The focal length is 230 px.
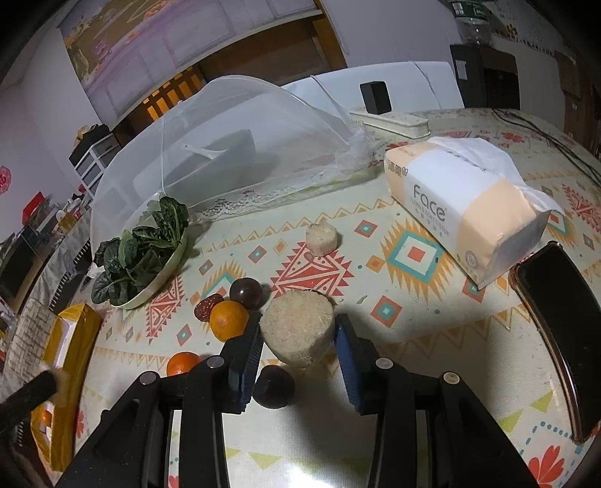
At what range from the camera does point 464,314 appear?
0.123 m

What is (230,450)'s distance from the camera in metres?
0.114

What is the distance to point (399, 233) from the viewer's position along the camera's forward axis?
192 mm

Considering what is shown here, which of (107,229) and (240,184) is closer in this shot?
(240,184)

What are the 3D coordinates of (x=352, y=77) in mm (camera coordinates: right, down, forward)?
(173, -575, 543)

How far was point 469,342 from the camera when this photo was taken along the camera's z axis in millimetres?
110

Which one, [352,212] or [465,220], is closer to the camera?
[465,220]

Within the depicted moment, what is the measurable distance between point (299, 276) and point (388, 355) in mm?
101

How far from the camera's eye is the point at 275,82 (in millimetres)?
1022

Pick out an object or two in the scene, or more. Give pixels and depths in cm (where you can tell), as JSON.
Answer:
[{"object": "phone", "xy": [560, 330]}, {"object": "tissue pack", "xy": [466, 203], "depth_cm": 11.4}]

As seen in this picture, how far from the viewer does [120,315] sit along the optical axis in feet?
0.880

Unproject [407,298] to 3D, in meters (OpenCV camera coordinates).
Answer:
(0.079, 0.028, 0.150)

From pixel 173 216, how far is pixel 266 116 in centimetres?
18.1

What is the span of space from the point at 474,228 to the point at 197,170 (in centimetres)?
32.2

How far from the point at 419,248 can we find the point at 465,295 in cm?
5.8

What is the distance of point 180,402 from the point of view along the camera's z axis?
6.1 centimetres

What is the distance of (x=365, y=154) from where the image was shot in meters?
0.230

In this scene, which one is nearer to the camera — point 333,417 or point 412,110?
point 333,417
